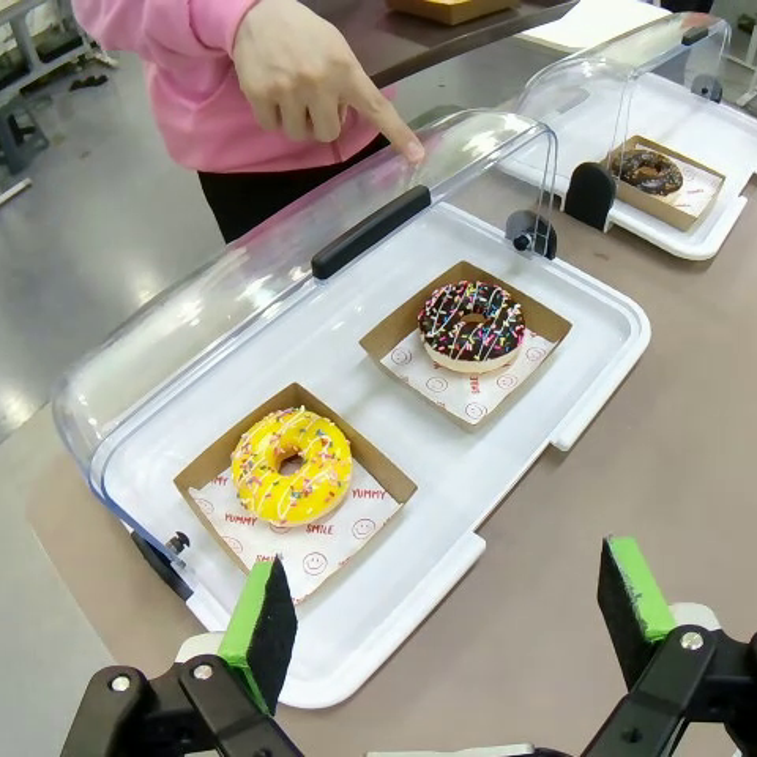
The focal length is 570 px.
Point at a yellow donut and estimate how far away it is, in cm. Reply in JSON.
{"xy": [297, 497], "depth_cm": 40.1}
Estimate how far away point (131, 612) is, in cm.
38.5
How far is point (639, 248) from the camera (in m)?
0.608
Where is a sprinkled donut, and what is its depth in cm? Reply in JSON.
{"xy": [469, 322], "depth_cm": 48.6}
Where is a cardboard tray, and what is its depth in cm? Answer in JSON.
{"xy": [210, 464], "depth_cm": 43.2}
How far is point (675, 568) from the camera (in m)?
0.402
